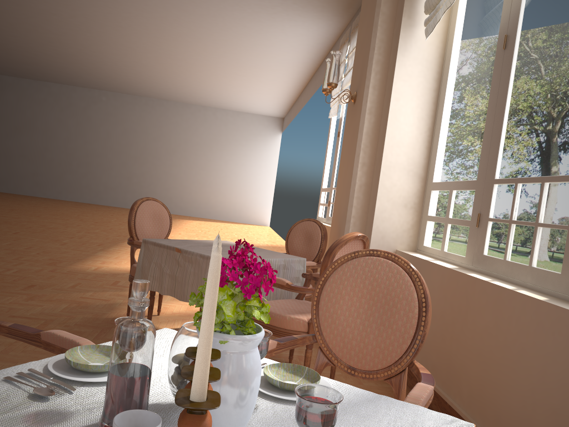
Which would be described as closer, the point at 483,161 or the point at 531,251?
the point at 531,251

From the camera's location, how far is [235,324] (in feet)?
2.40

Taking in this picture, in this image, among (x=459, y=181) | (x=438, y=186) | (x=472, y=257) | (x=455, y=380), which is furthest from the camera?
(x=438, y=186)

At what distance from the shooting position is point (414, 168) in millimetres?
3596

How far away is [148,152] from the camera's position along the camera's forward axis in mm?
17575

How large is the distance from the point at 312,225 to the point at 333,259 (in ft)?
4.59

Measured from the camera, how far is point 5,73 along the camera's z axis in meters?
16.6

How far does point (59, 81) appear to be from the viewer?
54.7 feet

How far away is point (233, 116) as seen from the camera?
58.5 feet

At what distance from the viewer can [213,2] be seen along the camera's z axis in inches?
308

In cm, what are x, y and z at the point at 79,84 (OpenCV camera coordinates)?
(-696, -458, 1669)

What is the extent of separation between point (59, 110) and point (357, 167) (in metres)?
16.2

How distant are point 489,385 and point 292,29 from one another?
24.8ft

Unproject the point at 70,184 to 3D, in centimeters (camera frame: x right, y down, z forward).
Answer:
(-753, -124, 1737)

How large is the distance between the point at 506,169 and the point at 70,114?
1735 cm

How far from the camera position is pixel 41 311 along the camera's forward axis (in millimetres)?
3635

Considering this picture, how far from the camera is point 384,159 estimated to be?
11.7ft

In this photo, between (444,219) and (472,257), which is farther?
(444,219)

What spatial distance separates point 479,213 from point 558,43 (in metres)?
0.93

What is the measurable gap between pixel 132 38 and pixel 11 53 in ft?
17.1

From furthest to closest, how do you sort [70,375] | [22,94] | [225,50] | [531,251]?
[22,94] → [225,50] → [531,251] → [70,375]

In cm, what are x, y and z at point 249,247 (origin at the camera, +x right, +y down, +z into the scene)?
(-5, 4, 77)
